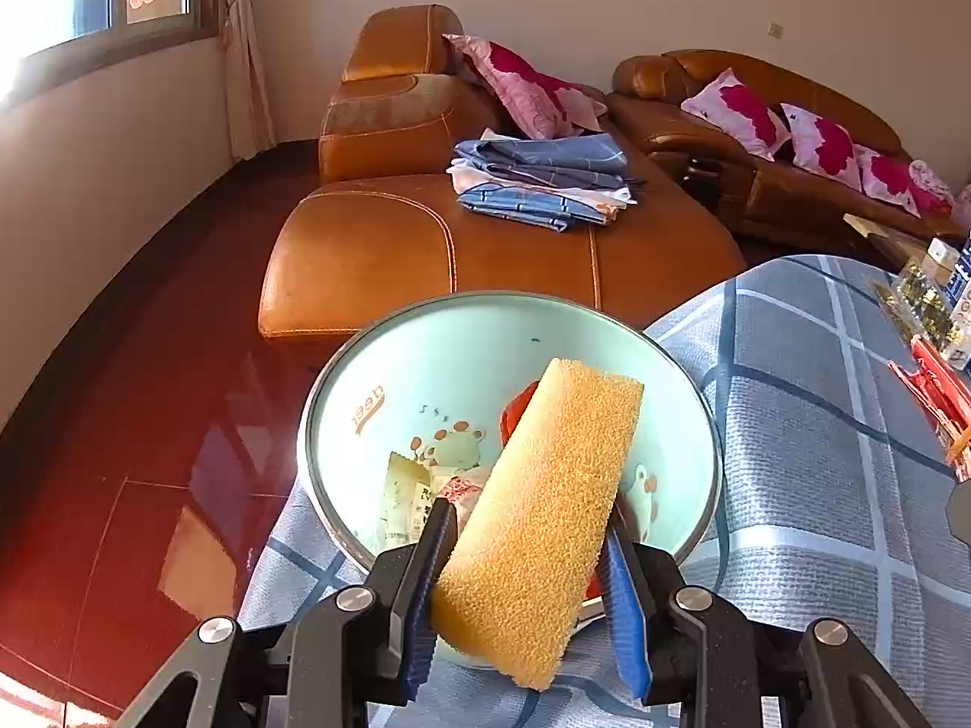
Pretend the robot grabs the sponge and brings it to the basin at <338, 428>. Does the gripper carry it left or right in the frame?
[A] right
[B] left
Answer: [B]
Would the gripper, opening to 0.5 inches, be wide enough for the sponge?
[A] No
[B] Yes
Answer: [A]
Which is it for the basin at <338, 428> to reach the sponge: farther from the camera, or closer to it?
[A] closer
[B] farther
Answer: [A]
